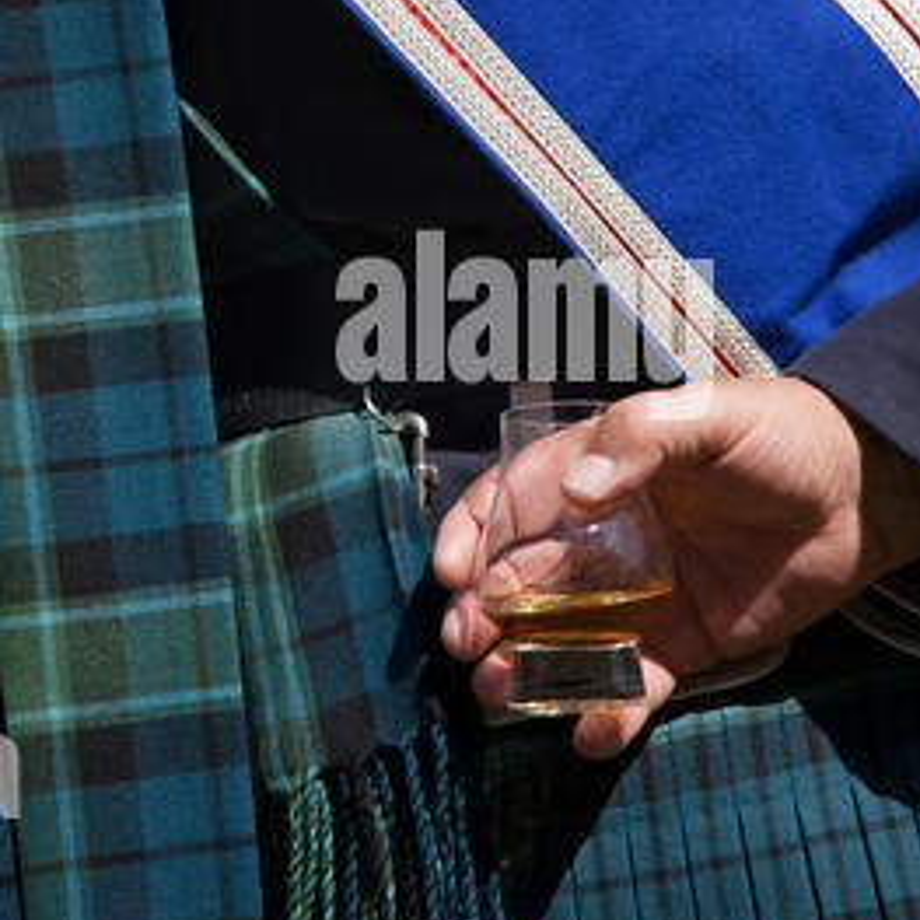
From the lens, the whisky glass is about 1159 millimetres away.
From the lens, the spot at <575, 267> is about 1229 millimetres away.
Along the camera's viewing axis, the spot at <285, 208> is 1260 millimetres out.
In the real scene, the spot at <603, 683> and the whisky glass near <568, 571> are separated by 42 millimetres, point to point.
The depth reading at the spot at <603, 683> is 1155 millimetres.
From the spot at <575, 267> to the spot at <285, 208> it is 121 millimetres.
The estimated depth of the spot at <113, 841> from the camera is 1189 millimetres.
